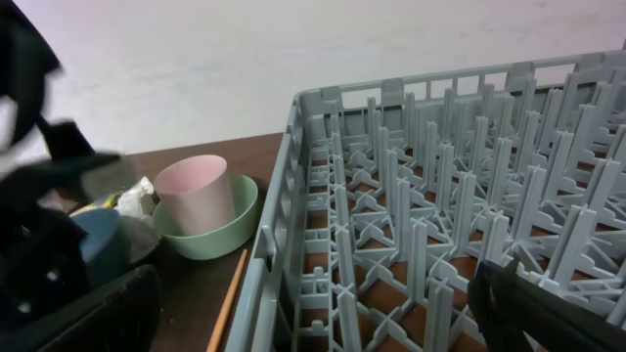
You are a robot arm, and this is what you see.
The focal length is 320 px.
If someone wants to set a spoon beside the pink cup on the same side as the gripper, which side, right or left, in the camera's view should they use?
Right.
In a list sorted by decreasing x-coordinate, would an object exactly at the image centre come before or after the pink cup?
Before.
